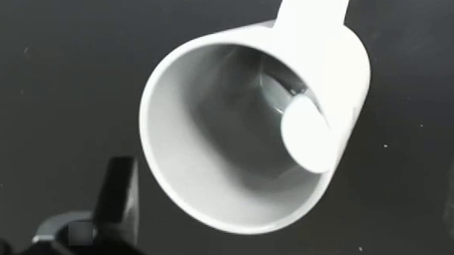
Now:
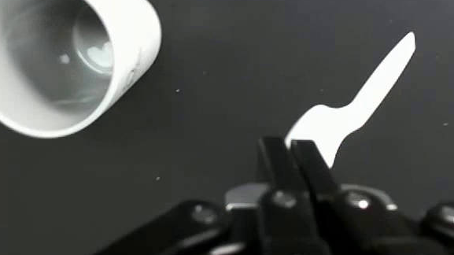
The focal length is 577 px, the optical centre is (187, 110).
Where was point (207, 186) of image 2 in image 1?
out of view
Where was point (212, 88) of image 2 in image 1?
[438, 136]
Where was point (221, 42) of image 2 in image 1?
[452, 78]
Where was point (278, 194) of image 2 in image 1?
on the gripper
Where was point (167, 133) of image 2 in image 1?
[376, 189]
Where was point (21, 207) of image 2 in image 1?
out of view
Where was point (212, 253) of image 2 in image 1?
on the gripper
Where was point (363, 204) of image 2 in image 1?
on the gripper
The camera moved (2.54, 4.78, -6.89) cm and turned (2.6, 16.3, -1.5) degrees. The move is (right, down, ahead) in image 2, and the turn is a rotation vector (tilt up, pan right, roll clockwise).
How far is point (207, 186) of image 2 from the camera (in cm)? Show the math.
Same point in image 1: out of view, so can't triangulate
Depth ~ 43.3 cm
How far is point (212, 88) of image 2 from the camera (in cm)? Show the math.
Same point in image 1: (438, 136)
Lens distortion: small
Without the rotation = (438, 136) rotated by (-2.6, -16.3, 1.5) degrees = (259, 164)
Disparity in y = 164 - 88 = 76 px
Pixels from centre = 164 - 110 = 54 px
Depth = (focal length * move down - pixels from centre * move ahead) / disparity = (577 * 4.78 - 54 * (-6.89)) / 76 = (2758.06 - (-372.06)) / 76 = 3130.12 / 76 = 41.2 cm
